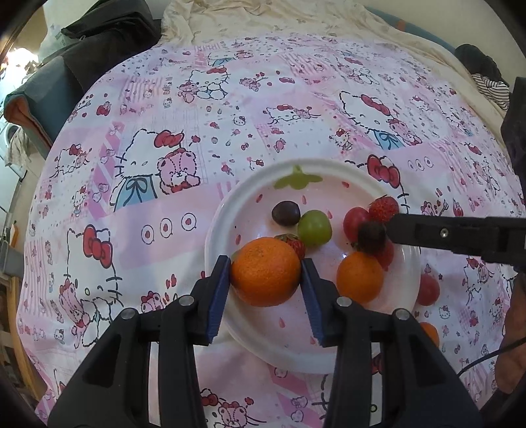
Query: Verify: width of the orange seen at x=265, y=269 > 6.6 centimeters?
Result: nope
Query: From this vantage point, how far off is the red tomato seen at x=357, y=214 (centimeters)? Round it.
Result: 17 centimeters.
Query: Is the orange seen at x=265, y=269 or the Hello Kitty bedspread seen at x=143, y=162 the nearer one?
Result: The orange is closest.
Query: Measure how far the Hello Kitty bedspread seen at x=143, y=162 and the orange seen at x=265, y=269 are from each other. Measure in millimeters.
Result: Just about 195 millimeters.
